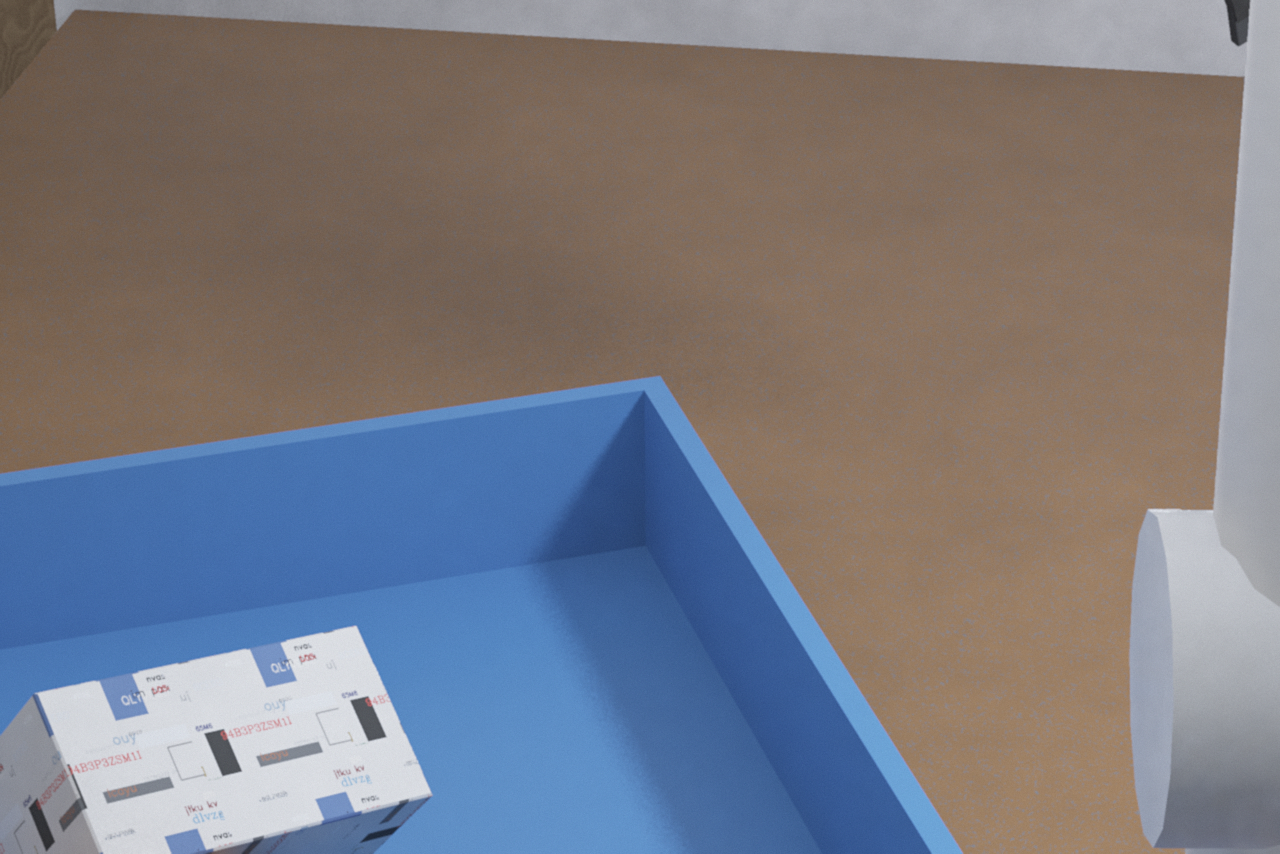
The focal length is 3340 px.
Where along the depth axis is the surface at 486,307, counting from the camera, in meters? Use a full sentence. Looking through the camera, the surface at 486,307 is about 1.55 m away.
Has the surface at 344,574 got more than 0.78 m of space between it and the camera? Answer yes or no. yes
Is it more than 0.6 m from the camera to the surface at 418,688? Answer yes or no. yes
